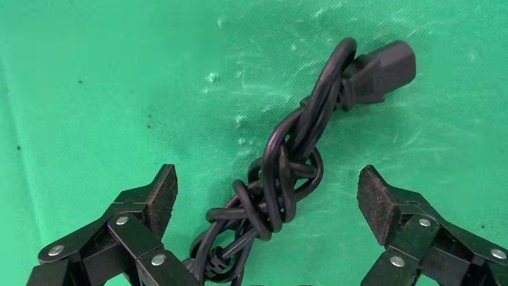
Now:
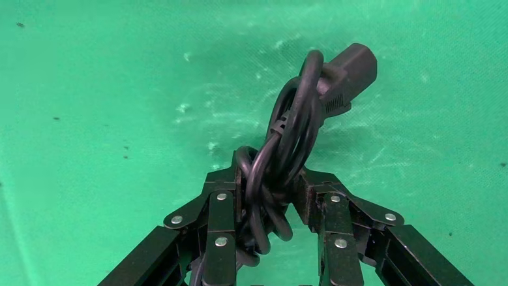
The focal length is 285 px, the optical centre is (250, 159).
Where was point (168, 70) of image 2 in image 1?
[199, 36]
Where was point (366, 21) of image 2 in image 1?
out of view
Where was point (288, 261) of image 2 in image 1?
[308, 244]
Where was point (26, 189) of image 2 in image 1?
[46, 154]
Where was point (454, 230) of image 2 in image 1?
[487, 222]
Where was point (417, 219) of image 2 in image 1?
[448, 208]
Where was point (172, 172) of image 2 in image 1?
[195, 145]
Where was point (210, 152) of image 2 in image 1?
[237, 125]
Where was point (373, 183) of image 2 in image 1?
[406, 167]
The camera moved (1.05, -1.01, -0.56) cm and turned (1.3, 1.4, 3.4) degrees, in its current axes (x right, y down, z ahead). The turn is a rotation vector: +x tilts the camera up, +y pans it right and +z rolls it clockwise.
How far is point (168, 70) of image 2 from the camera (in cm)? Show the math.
In image 1: (199, 36)
Lens distortion: small
Corrected for the turn = (199, 36) rotated by (-1.3, -1.4, -3.4) degrees = (185, 46)
Disparity in y = 46 - 70 = -24 px
Pixels from centre = 46 - 159 = -113 px
Depth = (focal length * move down - pixels from centre * move ahead) / disparity = (285 * (-1.01) - (-113) * (-0.56)) / (-24) = (-287.85 - 63.28) / (-24) = -351.13 / (-24) = 14.6 cm
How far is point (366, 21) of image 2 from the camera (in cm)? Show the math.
In image 1: out of view, so can't triangulate
Depth ~ 13.3 cm
